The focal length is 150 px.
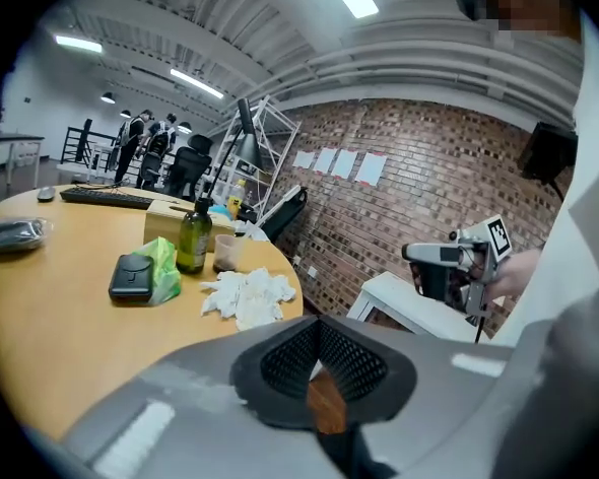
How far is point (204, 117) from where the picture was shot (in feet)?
11.992

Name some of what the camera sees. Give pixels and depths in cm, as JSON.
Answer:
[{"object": "tissues", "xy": [249, 292], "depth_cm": 26.6}]

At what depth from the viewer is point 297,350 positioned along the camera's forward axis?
79 millimetres

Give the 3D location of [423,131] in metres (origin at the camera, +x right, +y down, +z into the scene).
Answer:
(1.048, -0.943, 0.908)

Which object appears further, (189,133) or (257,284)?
(189,133)

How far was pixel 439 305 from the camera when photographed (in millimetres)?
678

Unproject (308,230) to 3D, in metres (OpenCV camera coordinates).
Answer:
(0.092, -0.092, 1.636)

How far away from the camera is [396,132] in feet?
3.526

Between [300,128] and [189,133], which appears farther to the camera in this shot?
[189,133]

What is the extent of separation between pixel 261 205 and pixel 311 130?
124.8 centimetres

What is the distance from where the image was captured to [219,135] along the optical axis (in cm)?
375.0

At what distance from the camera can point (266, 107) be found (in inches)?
60.43

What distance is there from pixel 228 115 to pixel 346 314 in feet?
18.363

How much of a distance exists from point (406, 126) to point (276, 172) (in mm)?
1655

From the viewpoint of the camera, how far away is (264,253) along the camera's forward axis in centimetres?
55.8

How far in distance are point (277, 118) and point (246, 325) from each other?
2.292 metres

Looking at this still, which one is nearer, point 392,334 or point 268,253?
point 392,334

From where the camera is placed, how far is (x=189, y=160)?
1.448 m
